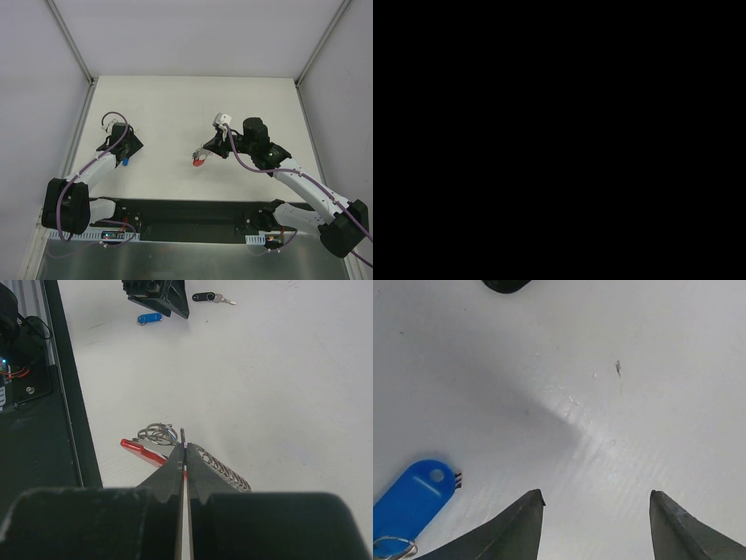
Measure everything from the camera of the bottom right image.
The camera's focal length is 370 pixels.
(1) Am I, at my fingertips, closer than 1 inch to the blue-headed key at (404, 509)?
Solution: No
